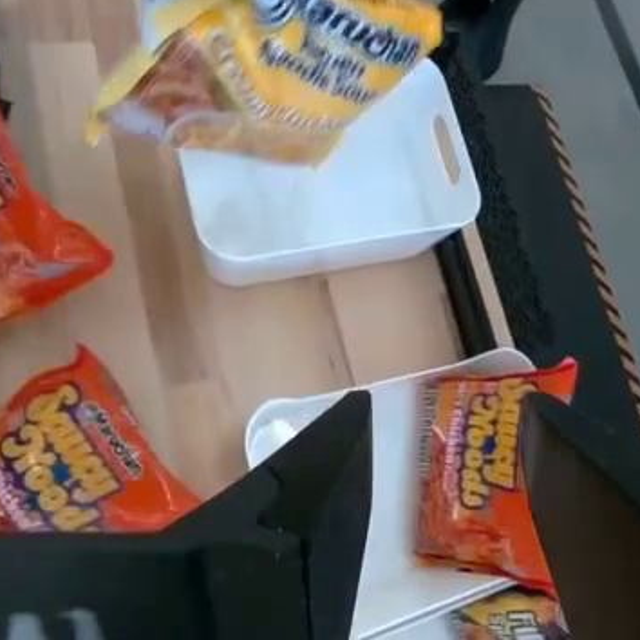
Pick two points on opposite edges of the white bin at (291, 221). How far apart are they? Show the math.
True size: about 20.7 cm
Opposite edges: (199, 240), (463, 141)
Size in the image = sqrt((463 - 199)^2 + (240 - 141)^2) = 282 px
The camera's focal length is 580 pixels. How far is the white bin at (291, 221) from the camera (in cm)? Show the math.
Depth = focal length * true size / size in the image = 580 * 20.7 / 282 = 42.6 cm
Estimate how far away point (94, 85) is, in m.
0.427
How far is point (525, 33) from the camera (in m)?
1.799
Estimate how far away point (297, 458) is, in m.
0.076
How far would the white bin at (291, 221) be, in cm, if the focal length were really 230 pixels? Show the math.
Depth = focal length * true size / size in the image = 230 * 20.7 / 282 = 16.9 cm
